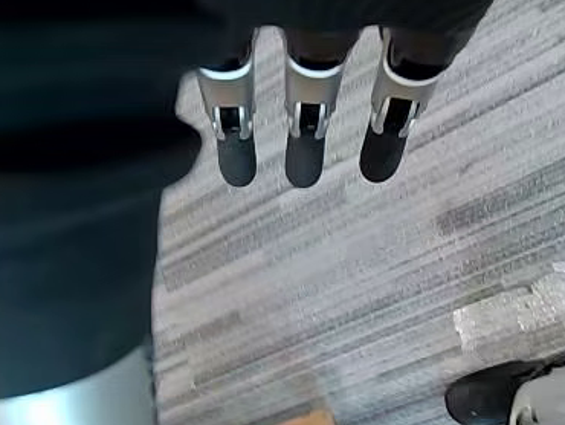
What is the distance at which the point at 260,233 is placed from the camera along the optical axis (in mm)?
730

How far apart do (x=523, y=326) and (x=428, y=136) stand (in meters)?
0.280

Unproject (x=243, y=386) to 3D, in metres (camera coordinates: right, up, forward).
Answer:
(-0.061, -0.268, 0.683)

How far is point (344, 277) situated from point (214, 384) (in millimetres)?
271

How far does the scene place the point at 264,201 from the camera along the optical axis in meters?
0.740

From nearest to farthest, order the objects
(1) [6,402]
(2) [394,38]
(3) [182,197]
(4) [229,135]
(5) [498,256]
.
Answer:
(1) [6,402] → (2) [394,38] → (4) [229,135] → (5) [498,256] → (3) [182,197]

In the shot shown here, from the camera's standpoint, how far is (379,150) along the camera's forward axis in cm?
16.4

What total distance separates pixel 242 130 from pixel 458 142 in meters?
0.551

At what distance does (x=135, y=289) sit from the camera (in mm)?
65

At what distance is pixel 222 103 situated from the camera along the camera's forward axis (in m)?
0.146

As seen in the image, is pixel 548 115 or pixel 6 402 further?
pixel 548 115

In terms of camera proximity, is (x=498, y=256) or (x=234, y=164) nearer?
(x=234, y=164)

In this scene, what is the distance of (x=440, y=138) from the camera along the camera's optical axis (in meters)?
0.659

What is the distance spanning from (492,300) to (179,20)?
61.2 centimetres

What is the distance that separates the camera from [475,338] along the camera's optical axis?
57.8cm

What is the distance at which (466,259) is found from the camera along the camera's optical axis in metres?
0.607

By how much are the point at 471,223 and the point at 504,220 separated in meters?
0.039

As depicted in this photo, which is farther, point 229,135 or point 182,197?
point 182,197

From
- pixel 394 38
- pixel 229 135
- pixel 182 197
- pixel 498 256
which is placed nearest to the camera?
pixel 394 38

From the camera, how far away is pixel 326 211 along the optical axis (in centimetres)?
69.5

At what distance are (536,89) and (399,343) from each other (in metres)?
0.369

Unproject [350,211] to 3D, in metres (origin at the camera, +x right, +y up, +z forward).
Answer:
(0.098, -0.001, 0.681)

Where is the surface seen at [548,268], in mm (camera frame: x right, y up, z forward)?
(327, -69, 571)
